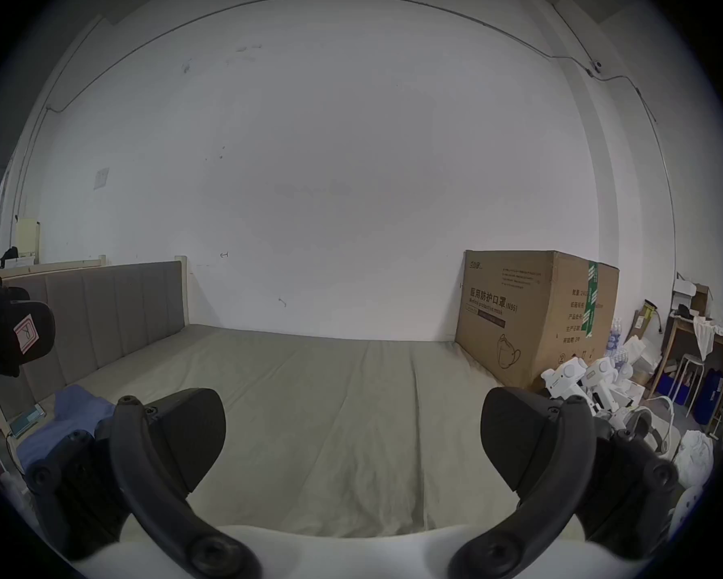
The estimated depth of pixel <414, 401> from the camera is 625 mm.
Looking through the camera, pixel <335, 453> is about 406 mm away.
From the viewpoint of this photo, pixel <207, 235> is 1019 mm away.
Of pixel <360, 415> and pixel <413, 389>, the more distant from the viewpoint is pixel <413, 389>.
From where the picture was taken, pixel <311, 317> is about 1120 mm away.
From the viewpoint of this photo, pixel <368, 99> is 961 mm away.
